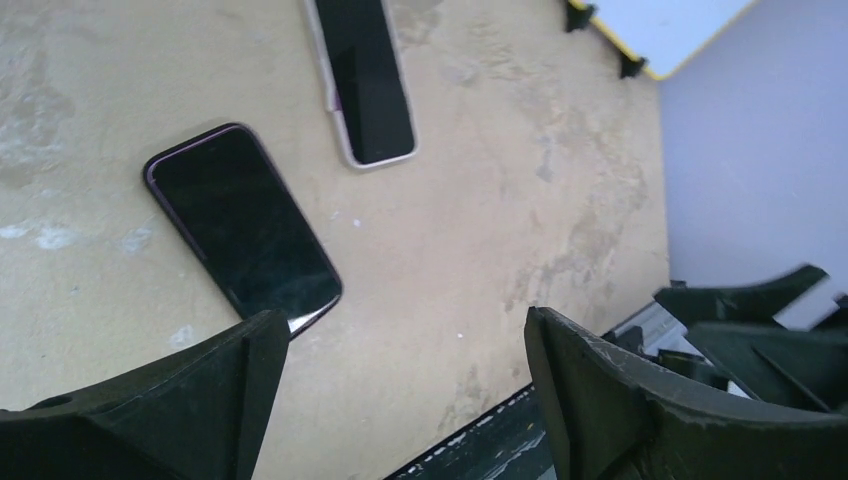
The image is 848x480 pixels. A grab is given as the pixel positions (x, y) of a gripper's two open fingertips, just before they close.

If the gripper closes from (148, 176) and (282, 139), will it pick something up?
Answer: No

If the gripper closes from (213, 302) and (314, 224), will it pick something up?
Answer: Yes

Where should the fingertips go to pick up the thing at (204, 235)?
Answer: [[195, 278], [305, 209]]

